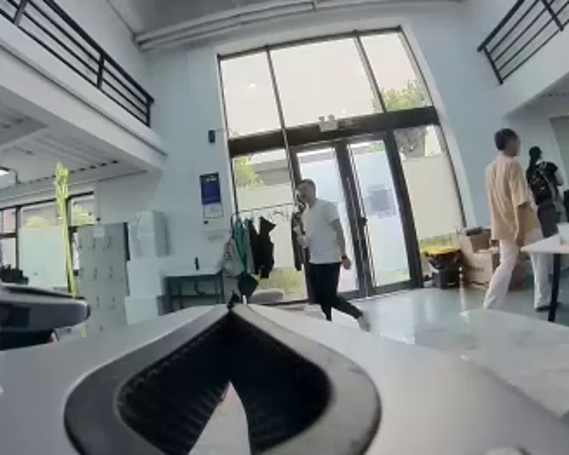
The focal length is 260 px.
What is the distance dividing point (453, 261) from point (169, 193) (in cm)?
418.1

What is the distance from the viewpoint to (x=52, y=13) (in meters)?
1.43

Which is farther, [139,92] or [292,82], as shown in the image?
[292,82]

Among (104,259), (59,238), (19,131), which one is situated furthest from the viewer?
(59,238)

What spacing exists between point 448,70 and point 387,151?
1757mm

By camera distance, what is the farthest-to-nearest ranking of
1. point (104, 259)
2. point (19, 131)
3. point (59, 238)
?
point (59, 238), point (104, 259), point (19, 131)

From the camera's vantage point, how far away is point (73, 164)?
3159mm

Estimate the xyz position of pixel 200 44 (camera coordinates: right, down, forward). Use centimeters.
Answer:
(-136.7, -314.0, 364.1)

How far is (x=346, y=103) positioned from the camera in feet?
12.80

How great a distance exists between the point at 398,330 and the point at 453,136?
9.429ft

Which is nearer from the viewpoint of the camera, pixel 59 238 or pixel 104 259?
pixel 104 259

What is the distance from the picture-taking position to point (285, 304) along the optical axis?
383.4cm

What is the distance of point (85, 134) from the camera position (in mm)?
2019

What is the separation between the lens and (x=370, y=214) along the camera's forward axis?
387.4 centimetres

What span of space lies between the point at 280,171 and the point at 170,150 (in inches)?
67.32

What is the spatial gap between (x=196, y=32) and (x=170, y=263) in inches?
145.45

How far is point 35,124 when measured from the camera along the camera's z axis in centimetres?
170.1

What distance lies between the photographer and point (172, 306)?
3.41 m

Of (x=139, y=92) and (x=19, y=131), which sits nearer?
(x=19, y=131)

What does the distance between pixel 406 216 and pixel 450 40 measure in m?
3.11

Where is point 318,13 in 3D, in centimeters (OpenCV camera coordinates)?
(72.1, -350.1, 352.2)

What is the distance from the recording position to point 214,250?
139.30 inches

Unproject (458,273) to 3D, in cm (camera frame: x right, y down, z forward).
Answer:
(246.9, 71.2, 355.8)
